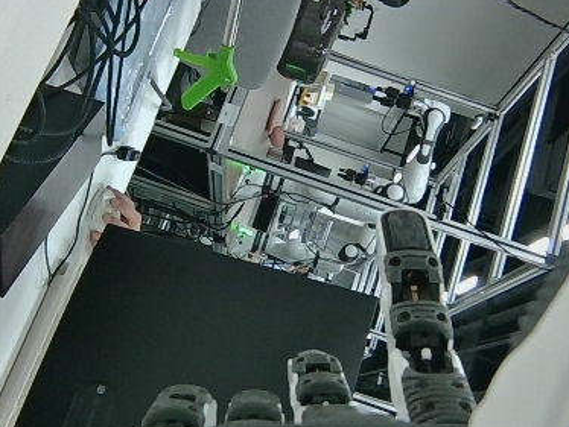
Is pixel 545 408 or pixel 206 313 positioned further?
pixel 206 313

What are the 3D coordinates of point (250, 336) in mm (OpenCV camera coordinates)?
(-36, 128, 735)

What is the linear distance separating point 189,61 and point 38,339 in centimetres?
53.5

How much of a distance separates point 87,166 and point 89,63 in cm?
11.4

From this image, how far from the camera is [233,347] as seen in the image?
73.0 cm

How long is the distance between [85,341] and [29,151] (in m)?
0.23

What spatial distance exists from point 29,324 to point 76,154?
0.38 metres

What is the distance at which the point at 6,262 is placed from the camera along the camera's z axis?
0.62 metres

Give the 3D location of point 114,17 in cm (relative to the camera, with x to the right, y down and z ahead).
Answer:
(-17.0, -19.6, 70.4)

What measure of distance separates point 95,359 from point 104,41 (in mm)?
324

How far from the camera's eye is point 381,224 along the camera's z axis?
0.784 ft

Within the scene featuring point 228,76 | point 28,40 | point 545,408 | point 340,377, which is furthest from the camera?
point 228,76

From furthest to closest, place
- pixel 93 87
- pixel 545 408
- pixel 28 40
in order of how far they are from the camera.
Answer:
pixel 93 87 > pixel 28 40 > pixel 545 408

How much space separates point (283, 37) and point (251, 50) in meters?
0.10

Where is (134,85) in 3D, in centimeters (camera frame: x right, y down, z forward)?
(-20.0, -17.1, 93.9)

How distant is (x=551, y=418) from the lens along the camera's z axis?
0.08 metres

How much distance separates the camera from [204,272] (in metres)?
0.77

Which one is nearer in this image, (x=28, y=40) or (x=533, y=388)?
(x=533, y=388)

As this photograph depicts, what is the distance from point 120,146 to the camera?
3.588ft

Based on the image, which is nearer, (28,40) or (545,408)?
(545,408)

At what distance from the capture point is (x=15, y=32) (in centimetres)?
48.1

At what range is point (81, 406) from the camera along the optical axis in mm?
706

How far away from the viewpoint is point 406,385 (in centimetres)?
17.7
